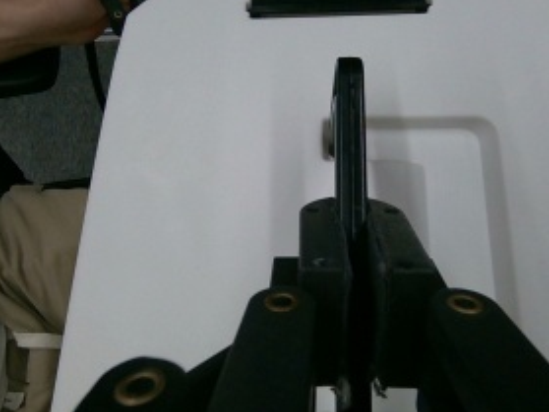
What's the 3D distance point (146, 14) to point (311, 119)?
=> about 82mm
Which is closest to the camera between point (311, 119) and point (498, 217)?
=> point (498, 217)
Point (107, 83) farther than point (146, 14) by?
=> about 1034mm
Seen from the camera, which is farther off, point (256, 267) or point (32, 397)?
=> point (32, 397)
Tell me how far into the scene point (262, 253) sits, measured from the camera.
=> about 128mm
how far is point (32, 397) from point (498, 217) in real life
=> about 425mm
